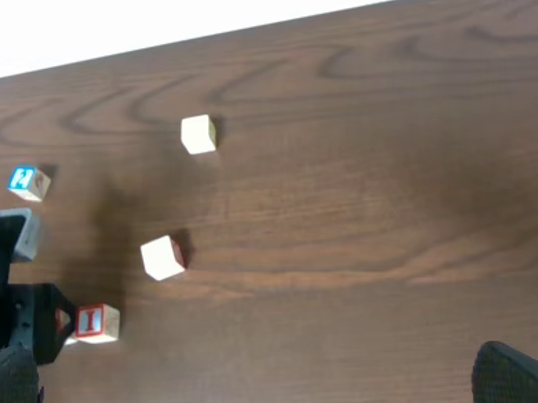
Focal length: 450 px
[request] Which side would I find the red-edged block at column 98, row 323 on relative to my fingers, left or right? If something is missing from the image, reply "NOT_FOUND".
[reply] left
